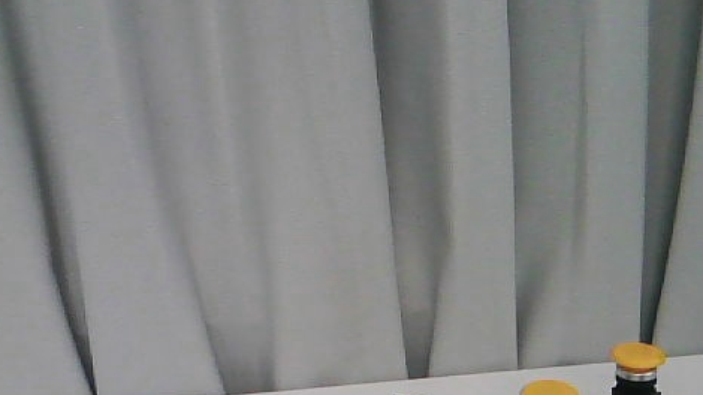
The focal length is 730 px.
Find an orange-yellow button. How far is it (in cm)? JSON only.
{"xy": [634, 355], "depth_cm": 52.5}
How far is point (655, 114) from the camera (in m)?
0.626
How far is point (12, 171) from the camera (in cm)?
57.8
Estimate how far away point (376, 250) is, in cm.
63.2
